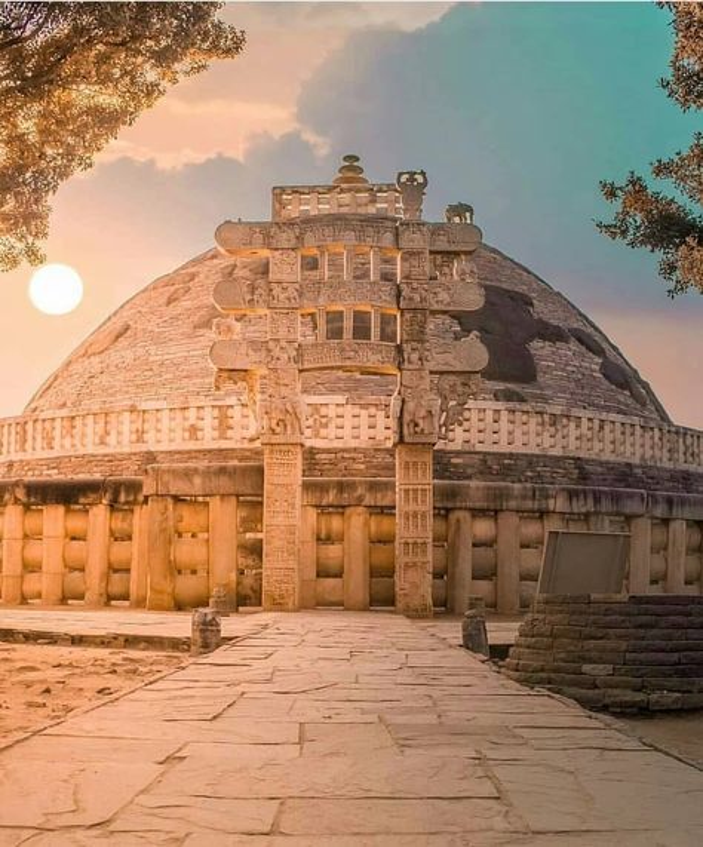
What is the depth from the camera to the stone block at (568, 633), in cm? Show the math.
Edge pixels: (553, 631), (583, 633)
Actual span parallel to the image plane ~ 23.9 cm
Span in the image = sqrt((583 - 553)**2 + (633 - 631)**2) = 30 px
Focal length ~ 1100 px
Depth = focal length * actual span / span in the image = 1100 * 23.9 / 30 = 876.3 cm
